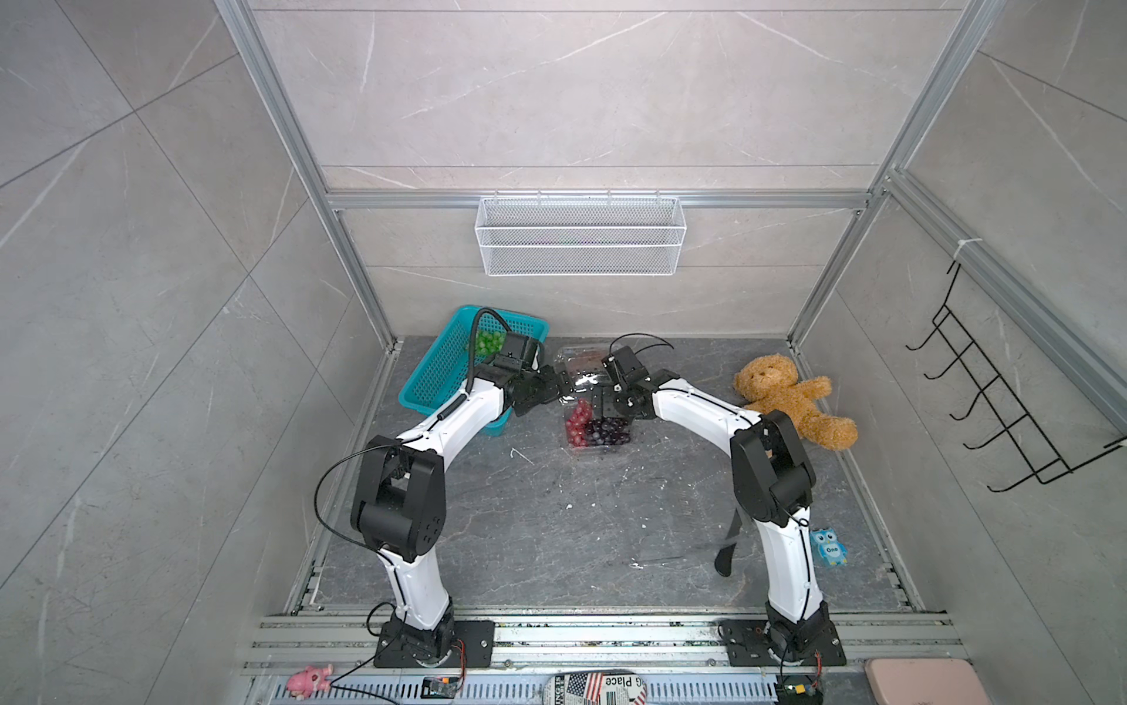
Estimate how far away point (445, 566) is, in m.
0.842
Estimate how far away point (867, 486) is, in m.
1.001
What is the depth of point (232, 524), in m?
0.718
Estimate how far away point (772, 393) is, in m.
1.018
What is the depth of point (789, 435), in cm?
57.3
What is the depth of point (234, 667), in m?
0.718
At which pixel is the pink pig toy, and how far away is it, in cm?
(302, 684), 69.4 cm
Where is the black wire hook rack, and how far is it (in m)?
(1031, 456), 0.624 m
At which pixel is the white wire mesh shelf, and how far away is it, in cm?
(518, 242), 95.5 cm
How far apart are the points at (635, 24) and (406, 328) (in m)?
0.903
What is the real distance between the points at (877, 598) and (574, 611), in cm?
57.2
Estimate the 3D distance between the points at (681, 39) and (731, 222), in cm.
38.9
